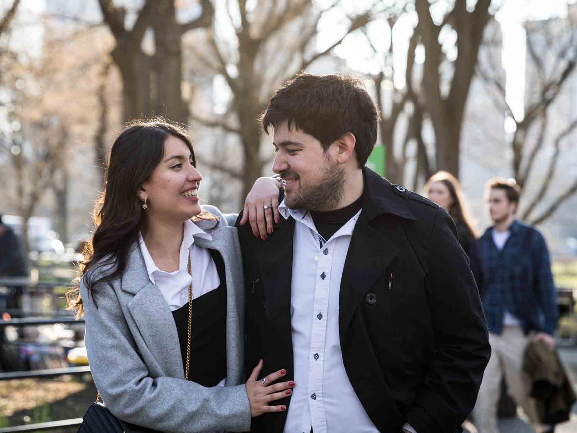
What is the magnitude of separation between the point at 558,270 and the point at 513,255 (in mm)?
43456

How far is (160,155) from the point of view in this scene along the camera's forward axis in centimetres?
306

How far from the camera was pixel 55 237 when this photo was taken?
57.9m

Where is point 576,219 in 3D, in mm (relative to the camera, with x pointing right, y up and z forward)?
(18759, -226, 48732)

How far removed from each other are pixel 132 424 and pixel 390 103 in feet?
54.7

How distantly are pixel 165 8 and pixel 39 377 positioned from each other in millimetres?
4793

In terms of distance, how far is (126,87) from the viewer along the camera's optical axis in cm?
954

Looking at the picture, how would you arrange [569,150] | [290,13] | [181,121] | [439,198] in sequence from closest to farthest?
1. [439,198]
2. [181,121]
3. [290,13]
4. [569,150]

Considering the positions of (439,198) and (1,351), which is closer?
(439,198)

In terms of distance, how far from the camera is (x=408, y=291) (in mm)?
2761

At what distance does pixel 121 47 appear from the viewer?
9.28m

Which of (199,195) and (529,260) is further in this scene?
(529,260)

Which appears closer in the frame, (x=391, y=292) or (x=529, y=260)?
(x=391, y=292)

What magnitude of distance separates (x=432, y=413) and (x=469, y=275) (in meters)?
0.53

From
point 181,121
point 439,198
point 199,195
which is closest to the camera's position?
point 199,195

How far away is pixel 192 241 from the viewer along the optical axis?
3.05 meters

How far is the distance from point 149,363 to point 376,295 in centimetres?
89

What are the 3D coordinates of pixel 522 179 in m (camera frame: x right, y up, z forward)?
(6.05, 0.95, 19.31)

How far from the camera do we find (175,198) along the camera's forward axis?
3.05m

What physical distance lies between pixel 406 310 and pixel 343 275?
0.87ft

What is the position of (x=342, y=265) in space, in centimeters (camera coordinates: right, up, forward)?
(20, -19, 281)

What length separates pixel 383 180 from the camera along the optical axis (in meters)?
3.03

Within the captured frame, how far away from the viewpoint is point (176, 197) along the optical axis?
10.0 ft
